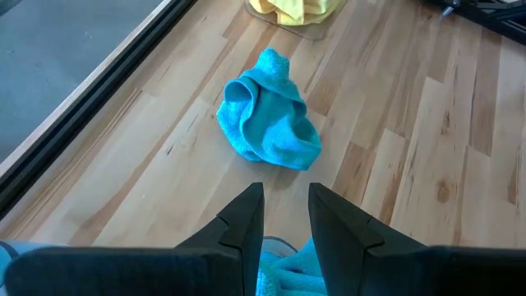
Grasp planning: width of the teal cloth at 269,131 (millimeters)? No need to be exact. Number only.
111
Which has the larger distance to the camera, the teal cloth at 269,131 or the yellow towel?
yellow towel
